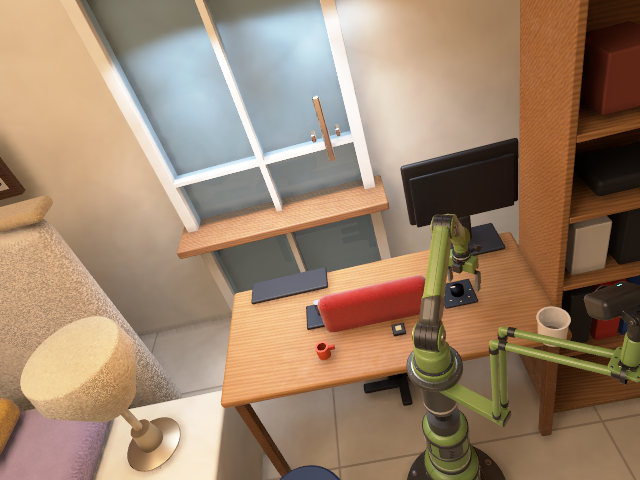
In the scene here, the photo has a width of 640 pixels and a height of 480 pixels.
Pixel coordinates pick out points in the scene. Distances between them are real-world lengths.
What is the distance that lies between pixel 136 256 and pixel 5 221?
3.794ft

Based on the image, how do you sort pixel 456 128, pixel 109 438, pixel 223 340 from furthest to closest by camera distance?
1. pixel 223 340
2. pixel 456 128
3. pixel 109 438

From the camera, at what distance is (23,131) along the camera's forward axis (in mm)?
2333

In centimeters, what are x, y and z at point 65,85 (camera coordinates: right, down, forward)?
(-118.5, -72.0, 220.5)

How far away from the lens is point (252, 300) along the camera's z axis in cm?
215.0

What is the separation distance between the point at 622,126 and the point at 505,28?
1078 millimetres

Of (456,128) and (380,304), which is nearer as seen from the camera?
(380,304)

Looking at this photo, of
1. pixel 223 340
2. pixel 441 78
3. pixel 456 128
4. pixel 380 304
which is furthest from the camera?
pixel 223 340

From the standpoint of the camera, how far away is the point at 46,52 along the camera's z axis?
83.12 inches

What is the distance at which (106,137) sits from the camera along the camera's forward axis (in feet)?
7.792

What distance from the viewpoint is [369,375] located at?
172.4 cm

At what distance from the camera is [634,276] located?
5.818 ft

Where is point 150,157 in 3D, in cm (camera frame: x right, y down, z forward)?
(-82.4, -40.1, 230.2)

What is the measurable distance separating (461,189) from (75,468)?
6.224ft

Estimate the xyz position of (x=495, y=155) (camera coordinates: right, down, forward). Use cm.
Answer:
(68.2, -32.8, 184.1)

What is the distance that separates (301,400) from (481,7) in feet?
6.958

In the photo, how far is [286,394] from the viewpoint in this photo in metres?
1.766

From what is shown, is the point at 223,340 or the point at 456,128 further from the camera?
the point at 223,340

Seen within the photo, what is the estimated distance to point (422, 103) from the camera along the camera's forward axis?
7.707 ft

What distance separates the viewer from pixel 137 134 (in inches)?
87.59

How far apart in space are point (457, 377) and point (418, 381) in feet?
0.375

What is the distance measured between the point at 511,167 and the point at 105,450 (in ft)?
6.707
